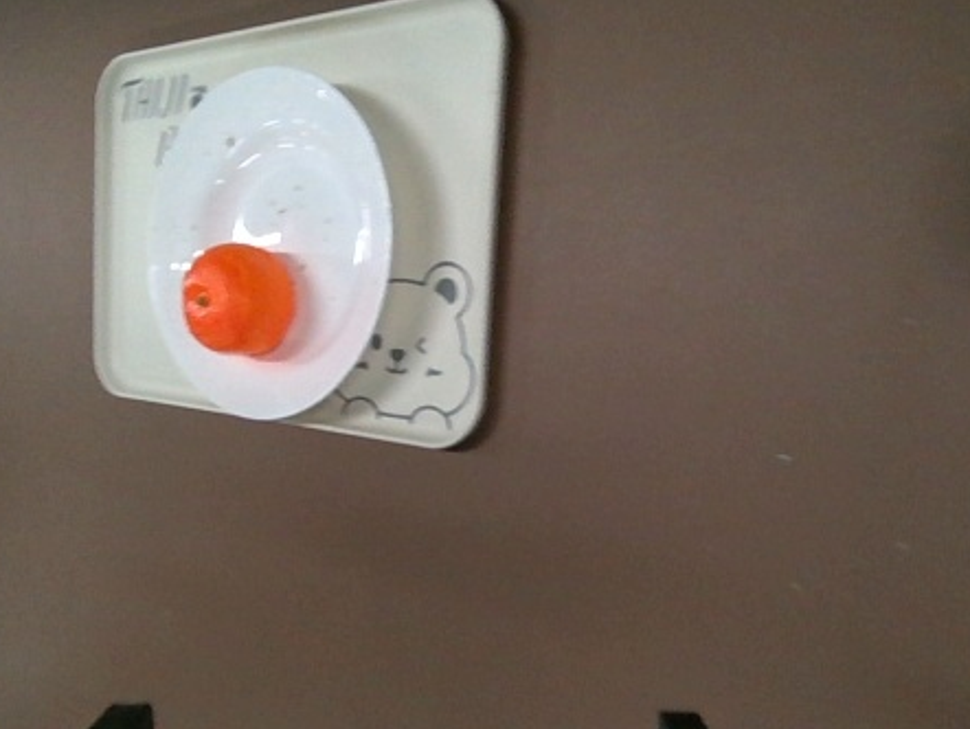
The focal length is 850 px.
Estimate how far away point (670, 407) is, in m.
0.442
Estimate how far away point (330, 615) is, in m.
0.585
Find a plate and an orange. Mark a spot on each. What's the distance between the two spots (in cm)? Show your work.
Plate: at (288, 178), depth ~ 56.9 cm
Orange: at (242, 299), depth ~ 54.1 cm
Difference across the image ~ 8.8 cm
Depth difference = 56.9 - 54.1 = 2.8 cm
Total distance = sqrt(difference across the image**2 + depth difference**2) = sqrt(8.8**2 + 2.8**2) = 9.2 cm
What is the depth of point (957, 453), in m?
0.370
